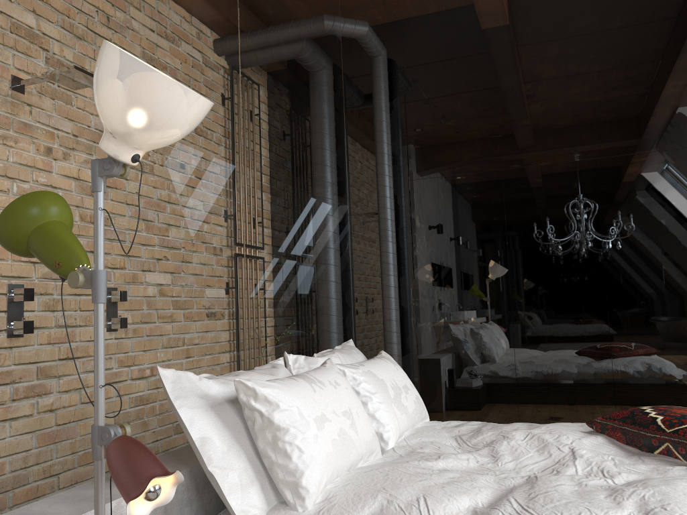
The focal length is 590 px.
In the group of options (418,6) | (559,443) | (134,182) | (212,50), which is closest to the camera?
(134,182)

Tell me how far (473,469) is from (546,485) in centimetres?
37

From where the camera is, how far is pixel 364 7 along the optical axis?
4721 millimetres

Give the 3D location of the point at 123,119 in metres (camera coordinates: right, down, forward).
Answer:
(-0.46, -0.29, 1.25)

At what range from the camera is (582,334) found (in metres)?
4.29

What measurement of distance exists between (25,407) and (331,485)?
88 cm

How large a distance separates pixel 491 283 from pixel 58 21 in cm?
353

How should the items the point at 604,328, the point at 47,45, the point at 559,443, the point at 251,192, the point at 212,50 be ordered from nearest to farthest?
the point at 47,45 → the point at 559,443 → the point at 212,50 → the point at 251,192 → the point at 604,328

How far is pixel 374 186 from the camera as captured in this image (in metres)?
4.93

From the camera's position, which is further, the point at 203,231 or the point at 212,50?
the point at 212,50

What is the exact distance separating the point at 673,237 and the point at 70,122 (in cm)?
391

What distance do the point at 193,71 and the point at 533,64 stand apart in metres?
3.07

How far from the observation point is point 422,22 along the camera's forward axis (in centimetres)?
489

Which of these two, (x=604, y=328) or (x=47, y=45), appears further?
(x=604, y=328)

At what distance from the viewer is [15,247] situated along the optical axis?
140cm

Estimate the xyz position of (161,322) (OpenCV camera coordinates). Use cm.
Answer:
(-64, 23, 210)

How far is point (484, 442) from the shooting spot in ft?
8.10

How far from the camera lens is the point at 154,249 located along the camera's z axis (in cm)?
209

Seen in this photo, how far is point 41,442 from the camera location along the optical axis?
1.59 metres

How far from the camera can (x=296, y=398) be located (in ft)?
6.02

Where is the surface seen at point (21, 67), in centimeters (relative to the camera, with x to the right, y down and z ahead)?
(-87, -52, 162)

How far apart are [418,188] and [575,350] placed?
171 centimetres

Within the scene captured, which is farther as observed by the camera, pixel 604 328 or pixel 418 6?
pixel 418 6
